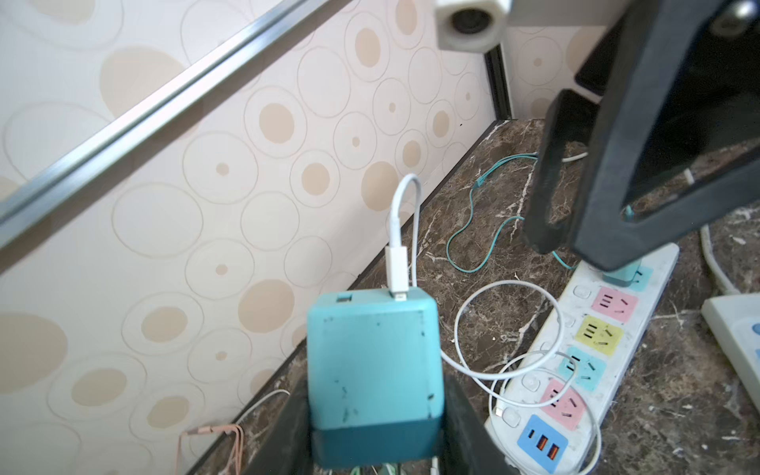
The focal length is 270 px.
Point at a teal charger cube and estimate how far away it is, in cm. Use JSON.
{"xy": [373, 343], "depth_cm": 7.7}
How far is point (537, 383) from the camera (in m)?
0.292
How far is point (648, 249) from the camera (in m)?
0.080
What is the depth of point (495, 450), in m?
0.061
